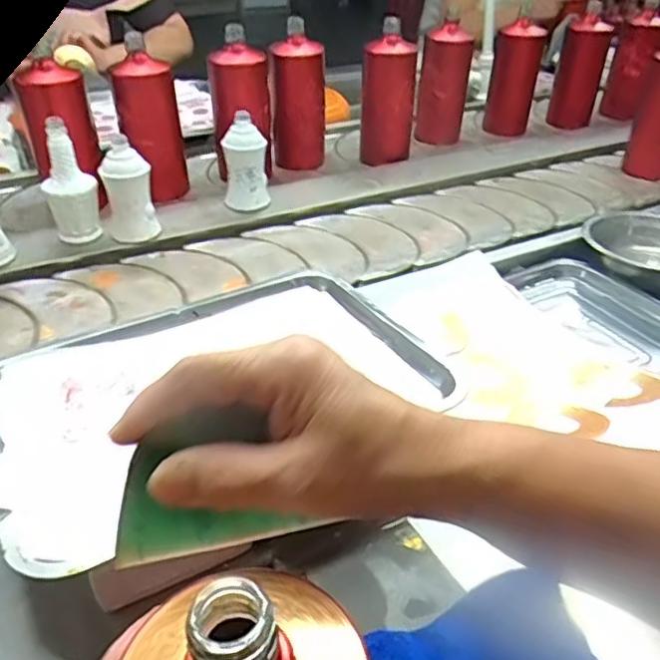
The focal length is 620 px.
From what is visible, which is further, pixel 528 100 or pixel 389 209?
pixel 528 100

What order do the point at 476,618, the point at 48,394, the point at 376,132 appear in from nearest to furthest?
the point at 476,618
the point at 48,394
the point at 376,132

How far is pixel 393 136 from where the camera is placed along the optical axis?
1043mm

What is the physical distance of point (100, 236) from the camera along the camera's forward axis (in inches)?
30.25

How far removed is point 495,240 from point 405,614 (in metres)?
0.540

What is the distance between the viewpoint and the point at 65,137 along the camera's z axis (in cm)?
71.3

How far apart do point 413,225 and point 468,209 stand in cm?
10.9

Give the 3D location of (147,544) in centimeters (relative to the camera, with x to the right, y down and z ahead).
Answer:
(-7.1, 8.4, 24.2)

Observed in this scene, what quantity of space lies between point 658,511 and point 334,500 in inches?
5.11

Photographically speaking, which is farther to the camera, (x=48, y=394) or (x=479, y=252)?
(x=479, y=252)

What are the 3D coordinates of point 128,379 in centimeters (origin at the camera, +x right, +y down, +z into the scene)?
(-17.2, 4.2, 52.9)

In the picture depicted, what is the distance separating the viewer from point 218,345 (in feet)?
1.894

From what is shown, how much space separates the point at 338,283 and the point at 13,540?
0.378 metres

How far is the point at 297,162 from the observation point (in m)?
1.031

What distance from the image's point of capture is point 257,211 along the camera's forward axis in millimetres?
847

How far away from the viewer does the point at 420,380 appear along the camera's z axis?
529mm

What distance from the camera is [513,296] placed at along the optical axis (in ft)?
2.404

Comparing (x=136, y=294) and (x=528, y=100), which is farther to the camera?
(x=528, y=100)

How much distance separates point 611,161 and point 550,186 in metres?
0.167

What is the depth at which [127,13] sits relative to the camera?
57.12 inches

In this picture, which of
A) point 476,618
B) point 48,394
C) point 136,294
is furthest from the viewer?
point 136,294

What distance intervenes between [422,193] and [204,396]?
78.8 centimetres

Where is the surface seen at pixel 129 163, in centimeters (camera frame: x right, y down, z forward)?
(-23.5, -19.6, 72.8)
